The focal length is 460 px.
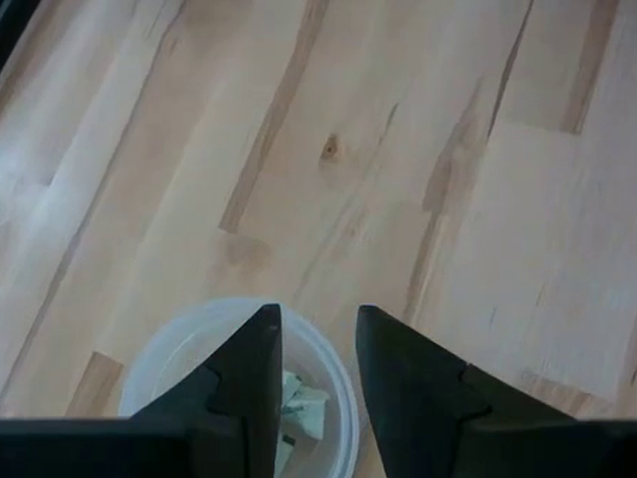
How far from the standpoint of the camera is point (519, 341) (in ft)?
0.759

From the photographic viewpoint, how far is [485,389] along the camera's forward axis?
2.68 inches

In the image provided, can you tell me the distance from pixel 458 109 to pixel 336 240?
10.4 cm

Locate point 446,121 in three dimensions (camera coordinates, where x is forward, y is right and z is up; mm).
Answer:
(269, 72, 67)

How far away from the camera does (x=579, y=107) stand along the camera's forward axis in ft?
0.853

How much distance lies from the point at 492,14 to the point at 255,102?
0.152m

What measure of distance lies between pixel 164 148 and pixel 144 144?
1.6cm

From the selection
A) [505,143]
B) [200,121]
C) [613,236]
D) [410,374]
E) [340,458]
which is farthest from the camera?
[200,121]

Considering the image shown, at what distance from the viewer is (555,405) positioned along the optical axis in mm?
221

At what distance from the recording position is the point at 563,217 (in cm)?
24.5

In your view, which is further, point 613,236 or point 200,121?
point 200,121

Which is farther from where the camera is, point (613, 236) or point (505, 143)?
point (505, 143)

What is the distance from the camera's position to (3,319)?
278mm

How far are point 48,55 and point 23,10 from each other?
5.0 cm

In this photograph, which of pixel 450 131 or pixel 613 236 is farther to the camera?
pixel 450 131

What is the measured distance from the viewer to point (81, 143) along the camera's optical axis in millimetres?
307

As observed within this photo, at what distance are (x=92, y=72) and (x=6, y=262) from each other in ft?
0.491

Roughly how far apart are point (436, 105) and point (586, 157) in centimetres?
8.3

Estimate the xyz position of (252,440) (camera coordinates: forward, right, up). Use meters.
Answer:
(0.064, -0.009, -0.029)

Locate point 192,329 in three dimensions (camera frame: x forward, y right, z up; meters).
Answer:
(0.206, -0.059, -0.042)

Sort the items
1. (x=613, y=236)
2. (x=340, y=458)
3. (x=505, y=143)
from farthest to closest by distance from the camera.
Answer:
(x=505, y=143) → (x=613, y=236) → (x=340, y=458)

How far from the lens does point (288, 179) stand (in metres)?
0.275

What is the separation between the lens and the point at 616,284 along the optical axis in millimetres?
232
